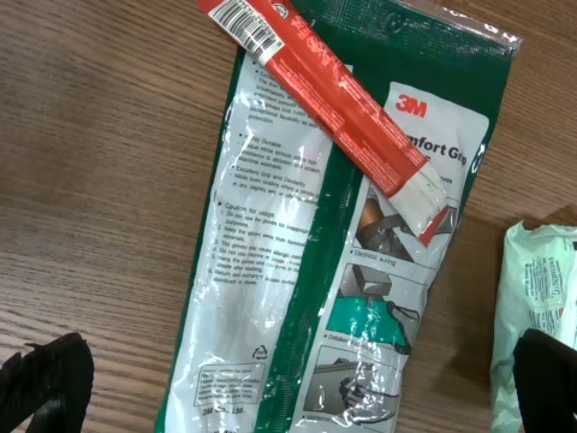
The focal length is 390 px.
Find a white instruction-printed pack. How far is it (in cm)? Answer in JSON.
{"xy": [315, 270], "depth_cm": 20.0}
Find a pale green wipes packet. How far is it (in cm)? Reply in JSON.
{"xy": [560, 259], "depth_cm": 20.6}
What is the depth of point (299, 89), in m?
0.175
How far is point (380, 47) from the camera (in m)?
0.192
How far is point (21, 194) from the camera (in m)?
0.181
